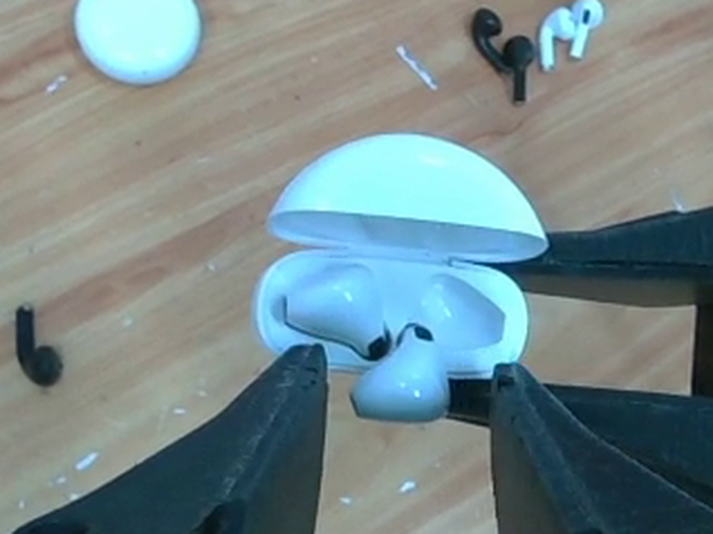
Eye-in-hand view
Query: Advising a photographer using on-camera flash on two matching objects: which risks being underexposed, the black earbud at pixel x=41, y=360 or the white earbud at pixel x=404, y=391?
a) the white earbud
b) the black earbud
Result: b)
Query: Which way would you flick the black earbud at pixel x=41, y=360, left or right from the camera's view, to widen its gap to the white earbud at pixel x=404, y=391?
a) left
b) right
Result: a)
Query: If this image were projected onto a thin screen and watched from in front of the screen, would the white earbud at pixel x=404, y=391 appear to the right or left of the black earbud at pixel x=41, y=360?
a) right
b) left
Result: a)
